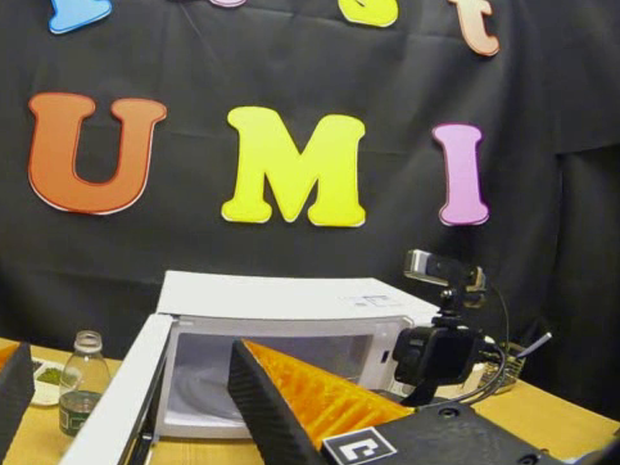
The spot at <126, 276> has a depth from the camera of 30.2 inches.
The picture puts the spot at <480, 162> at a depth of 40.6 inches.
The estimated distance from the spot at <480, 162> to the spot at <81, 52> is 40.8 inches.
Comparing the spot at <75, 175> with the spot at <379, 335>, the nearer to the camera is the spot at <379, 335>.
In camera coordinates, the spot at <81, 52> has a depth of 27.6 inches.
